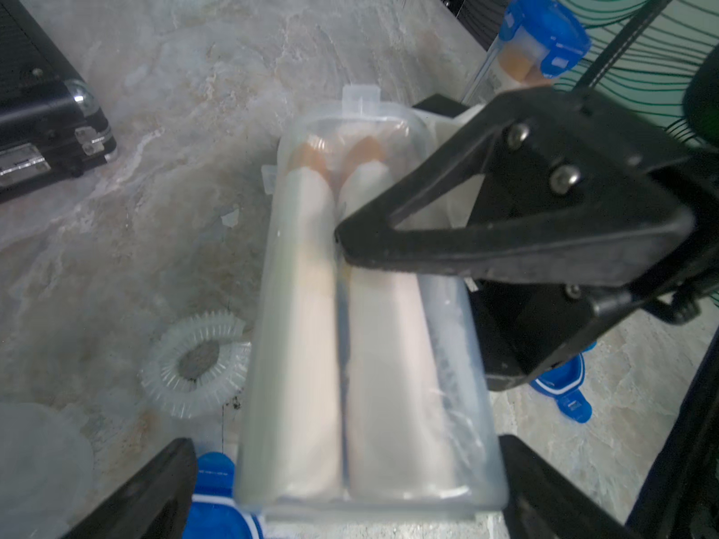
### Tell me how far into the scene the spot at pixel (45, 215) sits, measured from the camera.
8.6 inches

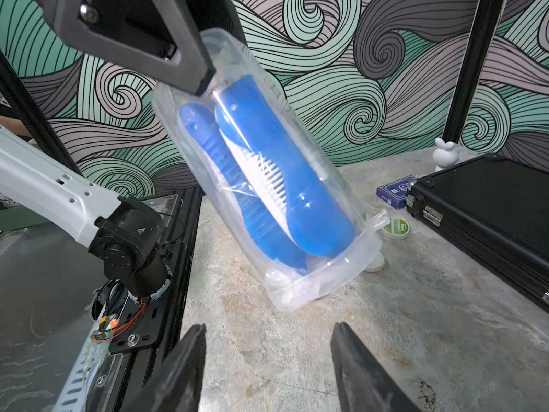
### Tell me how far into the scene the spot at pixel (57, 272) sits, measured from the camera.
18.0 inches

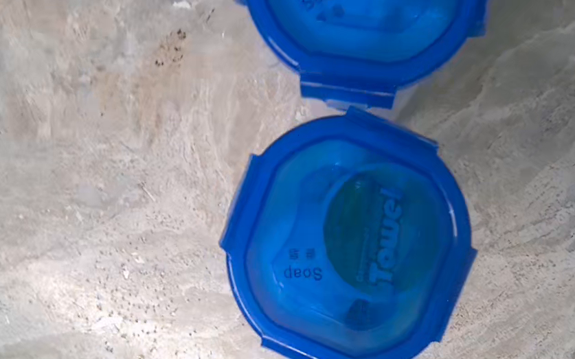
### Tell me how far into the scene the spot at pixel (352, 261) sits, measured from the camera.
6.3 inches

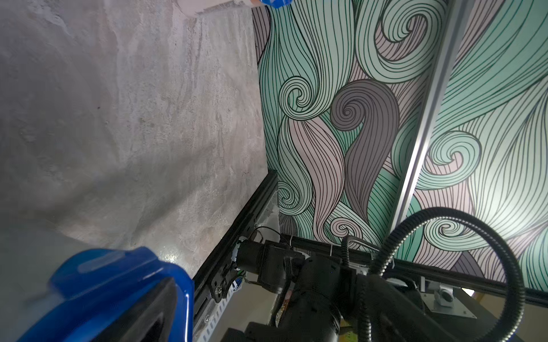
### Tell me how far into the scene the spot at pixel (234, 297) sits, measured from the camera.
18.5 inches

